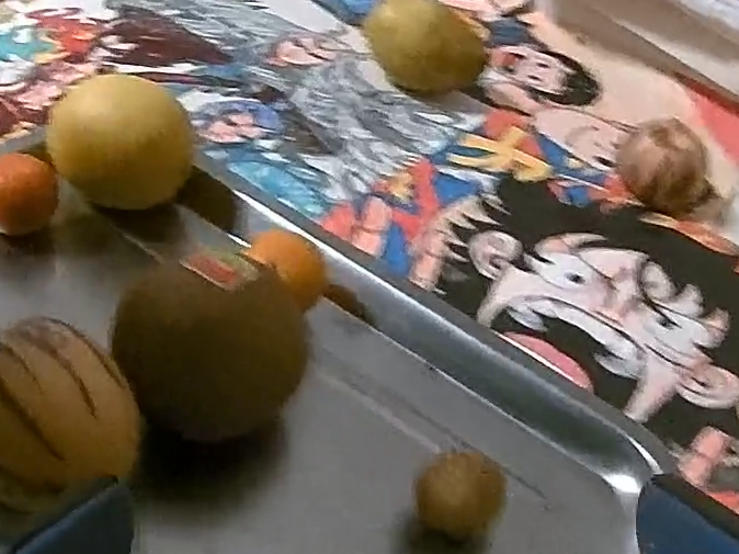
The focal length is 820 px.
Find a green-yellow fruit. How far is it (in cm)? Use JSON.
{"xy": [425, 41], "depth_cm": 43.7}
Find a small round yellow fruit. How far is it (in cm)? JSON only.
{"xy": [458, 493], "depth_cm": 23.0}
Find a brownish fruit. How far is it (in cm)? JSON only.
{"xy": [667, 167], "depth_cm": 40.8}
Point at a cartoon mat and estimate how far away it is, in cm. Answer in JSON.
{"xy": [705, 298], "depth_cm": 37.1}
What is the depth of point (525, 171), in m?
0.426
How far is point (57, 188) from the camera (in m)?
0.301
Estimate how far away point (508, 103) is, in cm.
48.9
